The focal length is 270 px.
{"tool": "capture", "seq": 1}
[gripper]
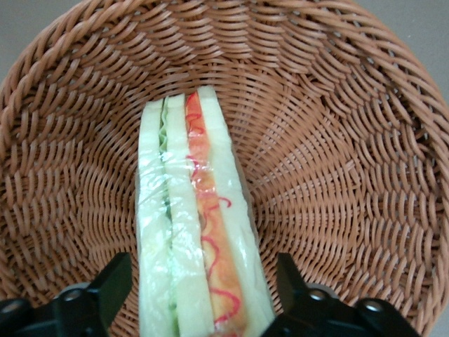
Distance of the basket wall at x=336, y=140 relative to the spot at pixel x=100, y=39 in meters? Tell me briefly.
Somewhere around 0.163 meters.
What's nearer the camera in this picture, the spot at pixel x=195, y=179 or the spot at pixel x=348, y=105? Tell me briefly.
the spot at pixel x=195, y=179
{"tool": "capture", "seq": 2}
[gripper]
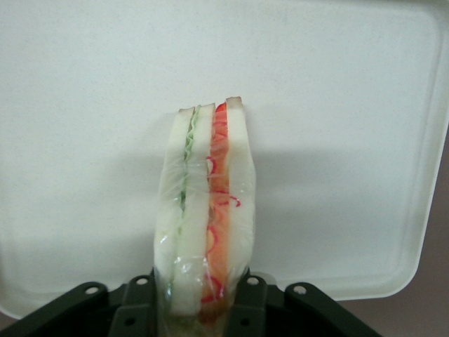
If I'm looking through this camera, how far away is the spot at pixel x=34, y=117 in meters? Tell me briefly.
0.197 meters, roughly.
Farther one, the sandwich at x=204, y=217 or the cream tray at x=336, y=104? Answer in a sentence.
That's the cream tray.
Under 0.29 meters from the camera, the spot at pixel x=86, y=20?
Yes
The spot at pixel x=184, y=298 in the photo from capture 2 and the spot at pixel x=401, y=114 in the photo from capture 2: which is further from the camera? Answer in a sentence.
The farther one is the spot at pixel x=401, y=114 in the photo from capture 2.
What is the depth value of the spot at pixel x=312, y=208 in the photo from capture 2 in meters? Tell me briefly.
Close to 0.235 meters.
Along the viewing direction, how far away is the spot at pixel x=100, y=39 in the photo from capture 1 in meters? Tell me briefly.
Approximately 0.153 meters.
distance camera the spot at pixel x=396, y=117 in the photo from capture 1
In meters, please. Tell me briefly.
Maybe 0.160 meters.
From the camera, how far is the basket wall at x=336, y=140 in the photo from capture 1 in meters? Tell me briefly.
Roughly 0.192 meters.
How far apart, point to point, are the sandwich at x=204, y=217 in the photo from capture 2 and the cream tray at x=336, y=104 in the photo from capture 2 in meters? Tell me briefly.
~0.151 meters
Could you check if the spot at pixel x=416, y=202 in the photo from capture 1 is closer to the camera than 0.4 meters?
Yes
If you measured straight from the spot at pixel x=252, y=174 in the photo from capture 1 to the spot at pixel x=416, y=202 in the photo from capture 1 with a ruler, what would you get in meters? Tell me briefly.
0.106 meters
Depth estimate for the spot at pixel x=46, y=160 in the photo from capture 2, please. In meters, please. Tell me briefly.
0.205 meters.
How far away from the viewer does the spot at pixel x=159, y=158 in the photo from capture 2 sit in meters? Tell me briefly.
Around 0.214 meters.
